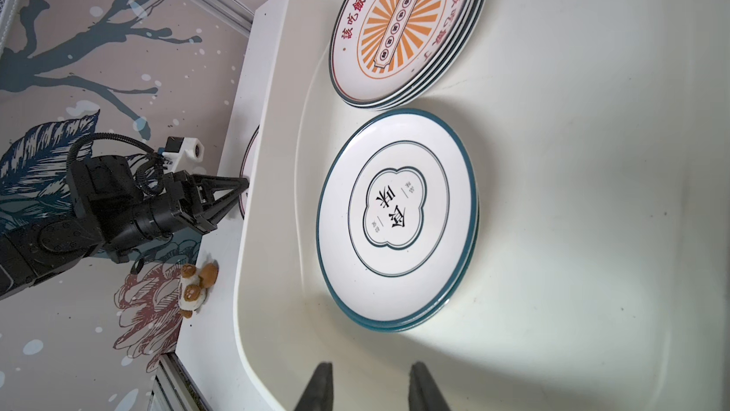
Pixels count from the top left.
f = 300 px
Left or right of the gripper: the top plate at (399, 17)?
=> right
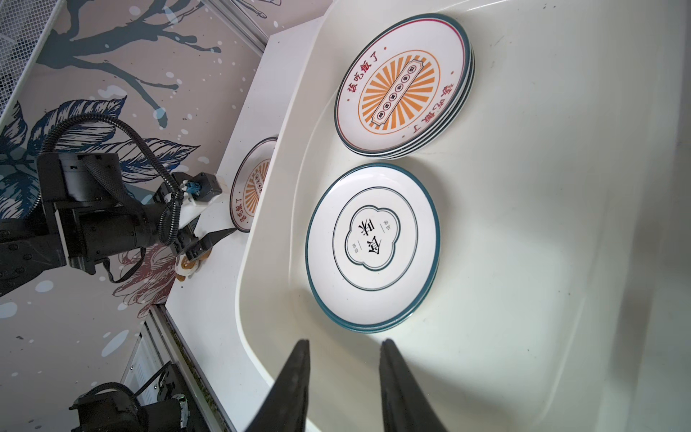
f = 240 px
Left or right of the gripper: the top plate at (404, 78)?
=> right
